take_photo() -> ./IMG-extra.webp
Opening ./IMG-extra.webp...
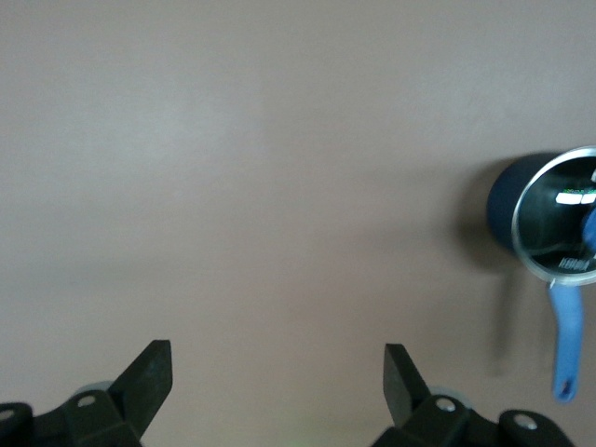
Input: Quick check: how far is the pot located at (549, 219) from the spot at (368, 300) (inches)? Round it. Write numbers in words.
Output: Eleven inches.
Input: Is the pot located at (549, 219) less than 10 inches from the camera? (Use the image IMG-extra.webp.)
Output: No.
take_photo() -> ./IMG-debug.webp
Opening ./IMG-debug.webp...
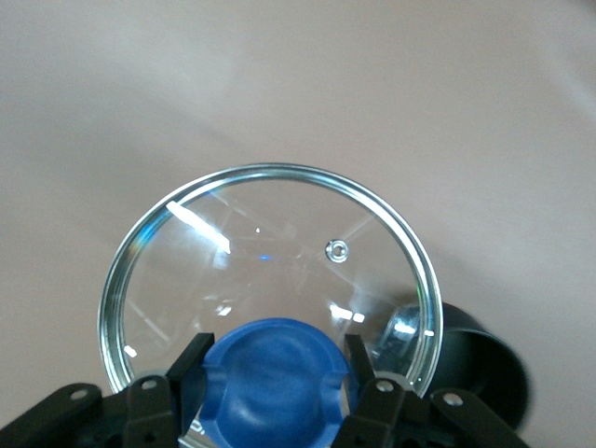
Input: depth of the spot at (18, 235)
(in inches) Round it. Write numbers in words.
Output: Nineteen inches.
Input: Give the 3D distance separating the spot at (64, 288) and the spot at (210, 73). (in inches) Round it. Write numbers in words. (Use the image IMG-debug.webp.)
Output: Thirteen inches.
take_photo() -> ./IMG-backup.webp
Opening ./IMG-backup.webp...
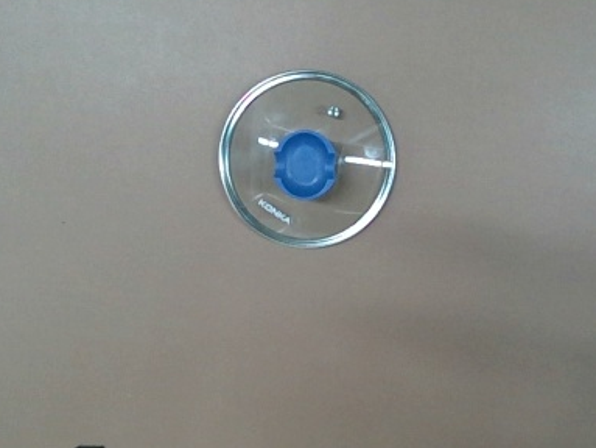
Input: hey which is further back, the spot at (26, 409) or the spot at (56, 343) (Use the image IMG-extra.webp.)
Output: The spot at (56, 343).
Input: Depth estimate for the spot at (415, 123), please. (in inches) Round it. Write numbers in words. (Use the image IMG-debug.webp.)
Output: Seventeen inches.
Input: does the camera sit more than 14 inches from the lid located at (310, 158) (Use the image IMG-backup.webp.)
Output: Yes.
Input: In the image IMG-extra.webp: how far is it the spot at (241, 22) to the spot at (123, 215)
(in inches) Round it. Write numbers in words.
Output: Thirteen inches.
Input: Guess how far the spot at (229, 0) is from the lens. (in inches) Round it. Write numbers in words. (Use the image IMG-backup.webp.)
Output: Twenty-three inches.
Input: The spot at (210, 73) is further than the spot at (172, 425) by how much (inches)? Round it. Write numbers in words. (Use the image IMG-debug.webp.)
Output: Thirteen inches.
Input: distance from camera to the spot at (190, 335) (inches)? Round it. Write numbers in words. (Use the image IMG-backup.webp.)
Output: Twenty-five inches.
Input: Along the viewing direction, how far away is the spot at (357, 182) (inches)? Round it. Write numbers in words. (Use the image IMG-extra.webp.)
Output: Twenty-one inches.
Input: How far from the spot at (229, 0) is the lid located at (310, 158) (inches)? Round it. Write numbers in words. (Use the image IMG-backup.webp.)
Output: Seven inches.
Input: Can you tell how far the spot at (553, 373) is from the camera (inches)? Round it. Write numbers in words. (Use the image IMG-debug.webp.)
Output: Eighteen inches.
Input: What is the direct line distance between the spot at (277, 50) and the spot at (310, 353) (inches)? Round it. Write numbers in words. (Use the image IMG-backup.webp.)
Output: Twelve inches.
